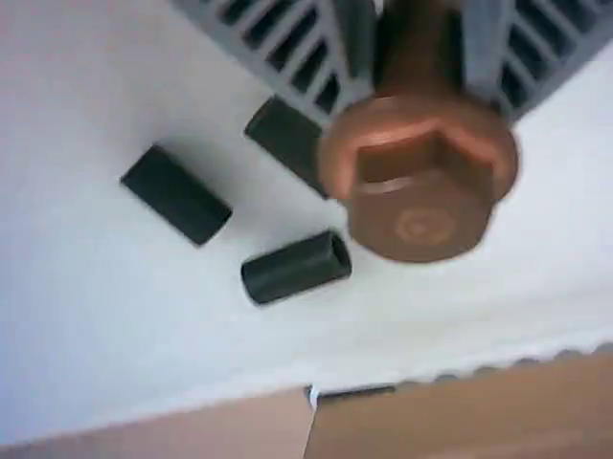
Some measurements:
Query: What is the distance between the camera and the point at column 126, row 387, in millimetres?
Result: 248 millimetres
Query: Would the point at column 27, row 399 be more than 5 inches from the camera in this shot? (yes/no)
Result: yes
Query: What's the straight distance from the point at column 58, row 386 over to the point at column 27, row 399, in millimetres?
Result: 17 millimetres
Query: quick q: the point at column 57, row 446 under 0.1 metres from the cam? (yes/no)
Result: no
